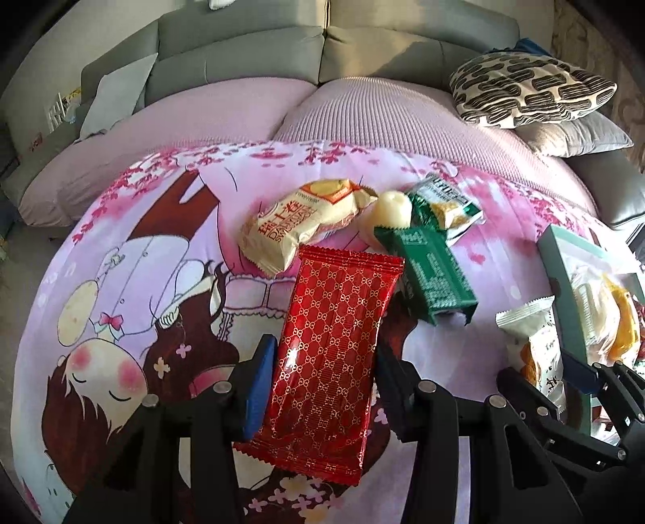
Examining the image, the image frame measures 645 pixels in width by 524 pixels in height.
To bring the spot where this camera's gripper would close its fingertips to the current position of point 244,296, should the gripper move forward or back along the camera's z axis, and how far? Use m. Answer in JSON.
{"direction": "forward", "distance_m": 0.032}

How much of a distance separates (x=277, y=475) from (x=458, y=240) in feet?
0.727

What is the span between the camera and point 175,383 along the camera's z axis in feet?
0.421

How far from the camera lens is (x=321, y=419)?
93 millimetres

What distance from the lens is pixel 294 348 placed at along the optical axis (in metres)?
0.110

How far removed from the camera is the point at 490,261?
18.0 centimetres

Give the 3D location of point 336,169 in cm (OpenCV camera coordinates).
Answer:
(1.6, -11.4, 24.3)

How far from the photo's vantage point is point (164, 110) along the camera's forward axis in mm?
491

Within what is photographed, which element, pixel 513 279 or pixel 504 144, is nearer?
pixel 513 279

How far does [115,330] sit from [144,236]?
9.0 centimetres

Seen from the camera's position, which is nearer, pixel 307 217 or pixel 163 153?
pixel 307 217

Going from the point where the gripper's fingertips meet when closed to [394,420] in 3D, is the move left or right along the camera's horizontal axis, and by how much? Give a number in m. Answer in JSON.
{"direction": "right", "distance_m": 0.026}

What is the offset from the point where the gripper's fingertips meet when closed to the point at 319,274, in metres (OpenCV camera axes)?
(-0.001, -0.036, -0.004)

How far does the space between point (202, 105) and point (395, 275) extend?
64.6 centimetres

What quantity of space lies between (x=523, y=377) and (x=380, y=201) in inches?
6.13

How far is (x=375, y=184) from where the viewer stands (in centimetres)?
22.9

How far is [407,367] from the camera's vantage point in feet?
0.293

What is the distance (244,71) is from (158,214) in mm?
775

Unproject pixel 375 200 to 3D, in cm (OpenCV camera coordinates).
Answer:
(4.1, -5.7, 17.6)

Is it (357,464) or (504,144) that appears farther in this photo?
(504,144)

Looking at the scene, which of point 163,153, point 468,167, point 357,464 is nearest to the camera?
point 357,464

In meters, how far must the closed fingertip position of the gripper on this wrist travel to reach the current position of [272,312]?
0.043

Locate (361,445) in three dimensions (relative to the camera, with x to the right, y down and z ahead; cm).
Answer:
(1.7, 7.0, 8.5)

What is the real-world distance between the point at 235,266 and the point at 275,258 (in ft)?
0.143

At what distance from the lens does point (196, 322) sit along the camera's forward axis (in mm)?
149

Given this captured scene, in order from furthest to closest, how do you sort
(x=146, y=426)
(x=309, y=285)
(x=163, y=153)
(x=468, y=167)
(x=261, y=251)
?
(x=163, y=153), (x=468, y=167), (x=261, y=251), (x=309, y=285), (x=146, y=426)

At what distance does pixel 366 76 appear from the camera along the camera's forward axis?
23.26 inches
